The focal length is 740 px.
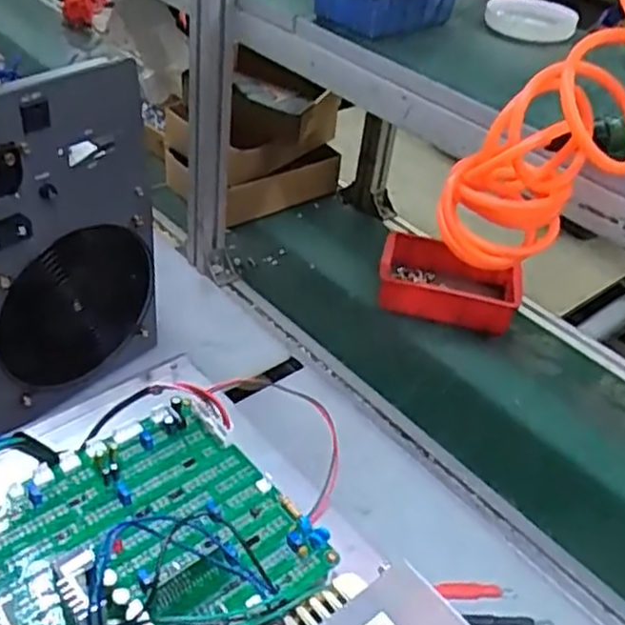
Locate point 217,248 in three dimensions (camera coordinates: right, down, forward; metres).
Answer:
(-0.135, -0.092, 1.045)

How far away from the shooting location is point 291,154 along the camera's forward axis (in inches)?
45.51

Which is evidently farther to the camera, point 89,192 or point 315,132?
point 315,132

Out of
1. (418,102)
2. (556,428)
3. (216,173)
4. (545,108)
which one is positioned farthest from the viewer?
(216,173)

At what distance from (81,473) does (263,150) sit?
73.1cm

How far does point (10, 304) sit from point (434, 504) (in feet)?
1.597

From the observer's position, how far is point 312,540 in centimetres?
44.1

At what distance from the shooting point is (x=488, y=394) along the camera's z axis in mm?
917

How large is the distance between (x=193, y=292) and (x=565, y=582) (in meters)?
0.570

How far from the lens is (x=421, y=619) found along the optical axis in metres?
0.348

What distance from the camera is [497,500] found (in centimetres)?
81.8

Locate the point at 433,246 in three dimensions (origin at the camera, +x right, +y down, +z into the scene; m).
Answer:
(0.173, -0.095, 1.061)

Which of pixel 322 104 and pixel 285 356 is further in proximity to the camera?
pixel 322 104

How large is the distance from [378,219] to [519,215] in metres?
0.648

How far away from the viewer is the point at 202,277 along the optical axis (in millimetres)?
1038

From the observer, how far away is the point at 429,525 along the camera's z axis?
78.6 centimetres

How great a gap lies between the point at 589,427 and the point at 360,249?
1.444 feet

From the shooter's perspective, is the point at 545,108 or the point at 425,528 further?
the point at 425,528

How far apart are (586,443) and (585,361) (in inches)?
5.95

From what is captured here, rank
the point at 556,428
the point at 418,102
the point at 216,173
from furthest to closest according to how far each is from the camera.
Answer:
the point at 216,173
the point at 556,428
the point at 418,102

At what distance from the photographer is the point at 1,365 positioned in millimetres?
745

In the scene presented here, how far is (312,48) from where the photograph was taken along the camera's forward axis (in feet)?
2.513

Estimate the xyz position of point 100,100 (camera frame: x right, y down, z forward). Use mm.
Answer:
(-195, -195, 669)
